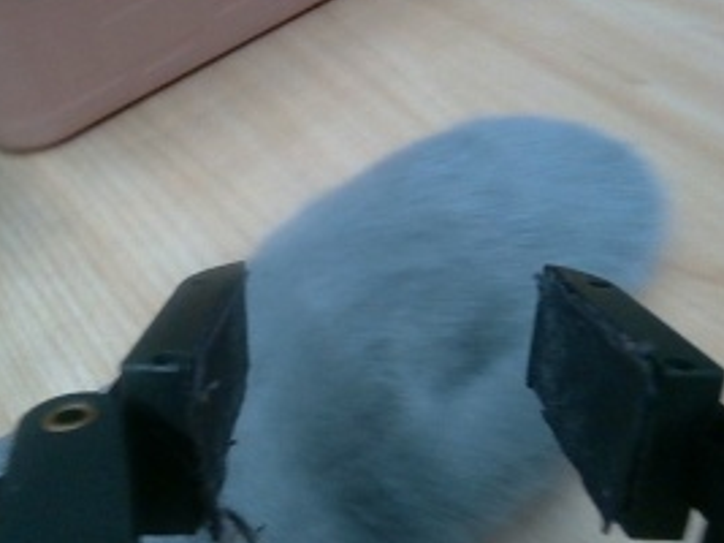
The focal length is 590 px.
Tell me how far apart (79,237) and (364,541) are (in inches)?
5.67

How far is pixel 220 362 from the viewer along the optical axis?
0.275 ft

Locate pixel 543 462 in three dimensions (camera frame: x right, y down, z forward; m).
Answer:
(0.042, 0.044, 0.136)

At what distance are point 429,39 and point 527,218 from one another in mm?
130

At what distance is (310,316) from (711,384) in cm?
10.5

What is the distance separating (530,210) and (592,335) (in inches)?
3.67

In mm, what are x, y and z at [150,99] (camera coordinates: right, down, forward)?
(-89, -73, 246)

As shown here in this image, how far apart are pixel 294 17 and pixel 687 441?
256 millimetres

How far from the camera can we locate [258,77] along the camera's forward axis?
0.252 meters

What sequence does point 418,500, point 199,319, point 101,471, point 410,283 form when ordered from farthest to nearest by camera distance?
point 410,283, point 418,500, point 199,319, point 101,471

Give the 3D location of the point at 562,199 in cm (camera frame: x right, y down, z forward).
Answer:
(5.8, -2.1, 17.4)

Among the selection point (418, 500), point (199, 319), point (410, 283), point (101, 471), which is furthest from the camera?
point (410, 283)

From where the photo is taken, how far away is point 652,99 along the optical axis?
239 mm

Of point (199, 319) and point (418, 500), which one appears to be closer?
point (199, 319)

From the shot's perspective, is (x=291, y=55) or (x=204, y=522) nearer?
(x=204, y=522)

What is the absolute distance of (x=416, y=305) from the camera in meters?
0.159

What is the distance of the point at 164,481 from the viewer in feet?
0.237

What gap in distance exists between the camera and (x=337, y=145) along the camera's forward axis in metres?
0.228

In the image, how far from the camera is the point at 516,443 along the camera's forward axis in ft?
0.442

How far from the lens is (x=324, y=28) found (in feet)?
0.891

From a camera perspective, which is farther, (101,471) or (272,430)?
(272,430)

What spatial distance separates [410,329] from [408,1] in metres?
0.191

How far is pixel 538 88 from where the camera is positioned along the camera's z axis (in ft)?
0.803
